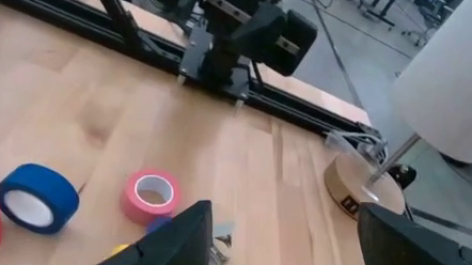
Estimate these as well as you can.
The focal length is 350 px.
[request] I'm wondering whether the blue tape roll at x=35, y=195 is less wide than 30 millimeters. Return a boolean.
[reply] False
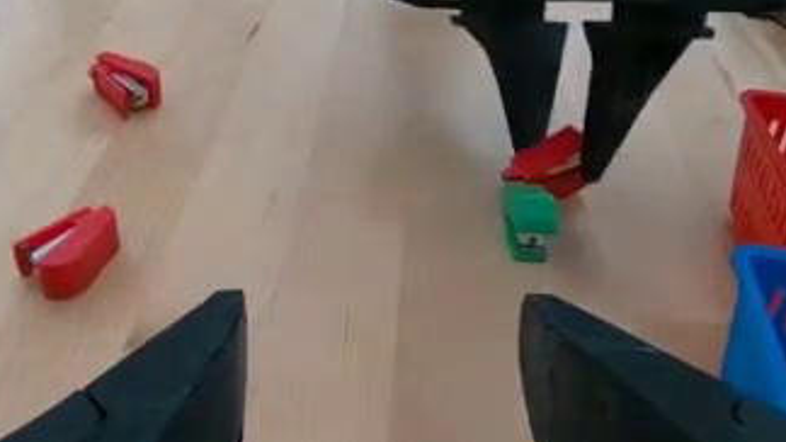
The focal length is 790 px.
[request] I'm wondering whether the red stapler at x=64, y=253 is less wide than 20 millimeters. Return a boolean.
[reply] False
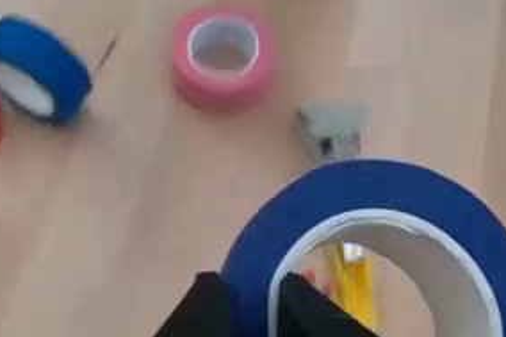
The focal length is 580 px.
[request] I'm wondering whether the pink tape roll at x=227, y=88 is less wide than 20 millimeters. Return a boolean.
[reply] False
